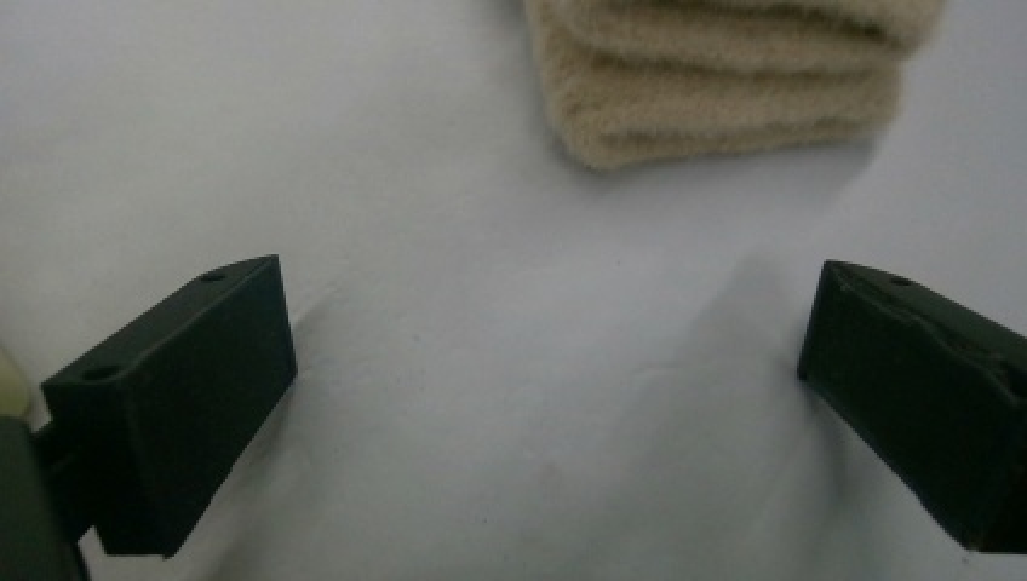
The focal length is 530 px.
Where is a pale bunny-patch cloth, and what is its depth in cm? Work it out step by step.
Position in the image: (681, 78)
Opposite edges: (543, 84), (899, 84)
Size in the image = 899 - 543 = 356 px
Actual size ≈ 7.3 cm
Depth = focal length × actual size / size in the image = 530 × 7.3 / 356 = 10.9 cm
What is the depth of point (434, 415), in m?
0.09
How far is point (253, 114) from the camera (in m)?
0.12
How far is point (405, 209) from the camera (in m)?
0.11
